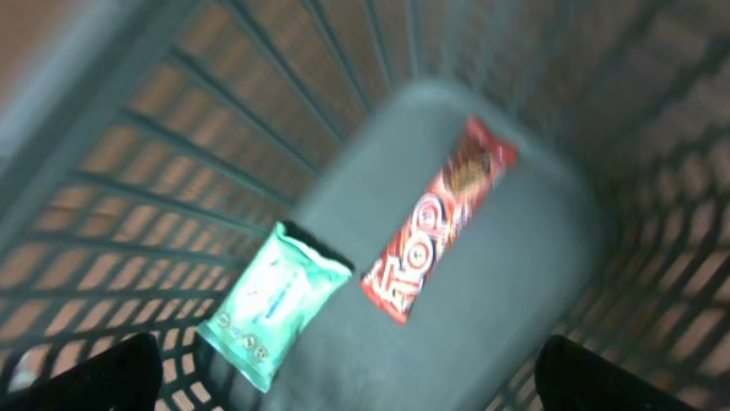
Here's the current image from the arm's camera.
Query: distance from fingertips to the red bar? No need to be exact.
Result: 0.26m
Query: distance from fingertips to the mint packet? No need to be exact.
Result: 0.26m
